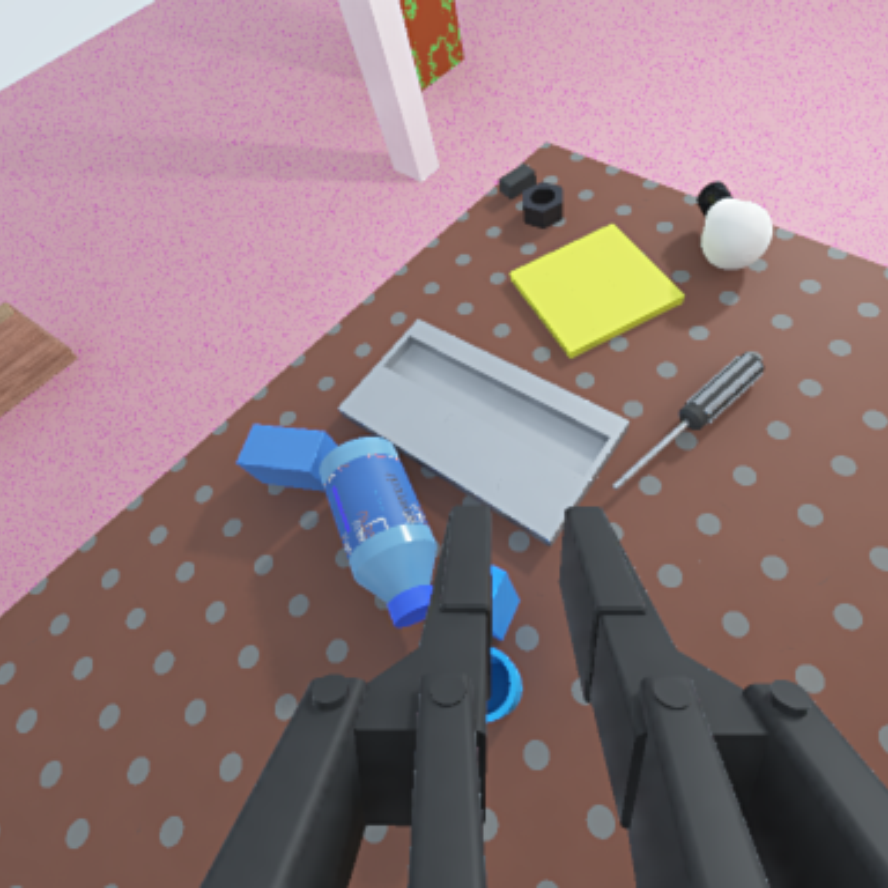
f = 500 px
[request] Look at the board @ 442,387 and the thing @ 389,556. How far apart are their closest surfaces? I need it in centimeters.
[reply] 0.8 centimetres.
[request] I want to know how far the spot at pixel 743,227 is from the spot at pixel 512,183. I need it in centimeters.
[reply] 22.9 centimetres.
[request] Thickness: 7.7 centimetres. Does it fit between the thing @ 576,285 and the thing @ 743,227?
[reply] Nope.
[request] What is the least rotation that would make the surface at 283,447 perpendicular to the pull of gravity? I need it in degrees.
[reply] 0 degrees.
